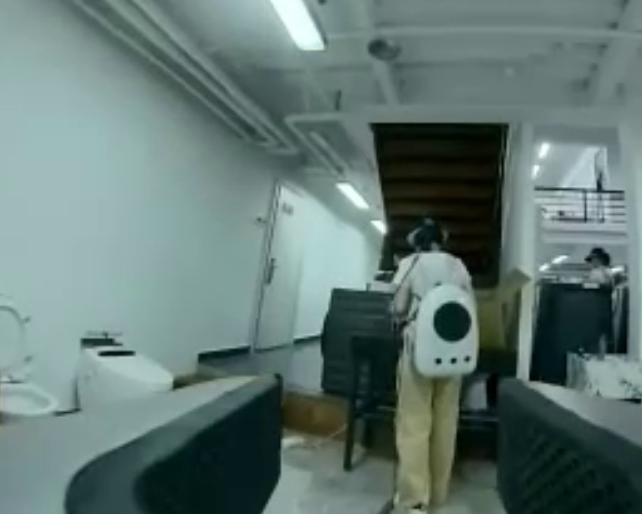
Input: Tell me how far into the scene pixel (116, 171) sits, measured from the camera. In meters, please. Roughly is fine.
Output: About 2.52 meters
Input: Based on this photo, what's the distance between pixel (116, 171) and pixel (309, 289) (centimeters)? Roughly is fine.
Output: About 379 centimeters
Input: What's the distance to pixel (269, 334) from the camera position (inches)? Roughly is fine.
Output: About 190 inches
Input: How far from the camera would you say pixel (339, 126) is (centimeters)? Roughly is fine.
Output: About 372 centimeters
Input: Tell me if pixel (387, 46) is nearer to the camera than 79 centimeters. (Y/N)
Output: N
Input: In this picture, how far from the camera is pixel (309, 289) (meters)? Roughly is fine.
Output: About 5.92 meters
